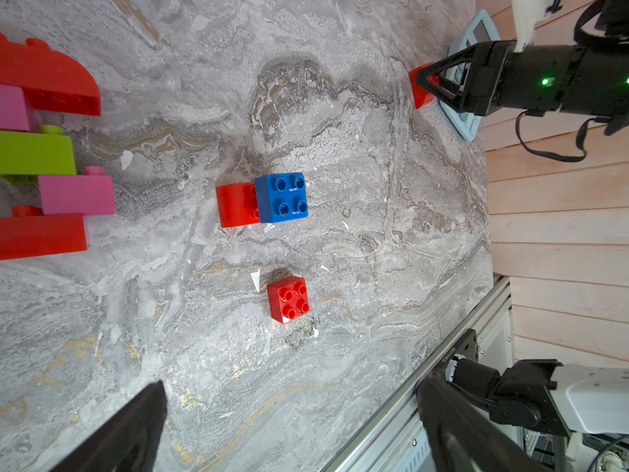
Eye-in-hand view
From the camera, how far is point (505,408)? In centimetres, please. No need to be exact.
Roughly 39 cm.

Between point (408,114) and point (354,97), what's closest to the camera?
Point (354,97).

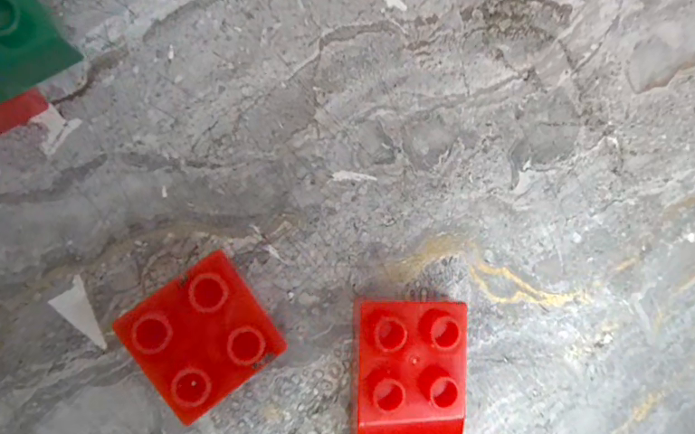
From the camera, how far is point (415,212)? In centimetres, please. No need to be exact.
Roughly 20 cm.

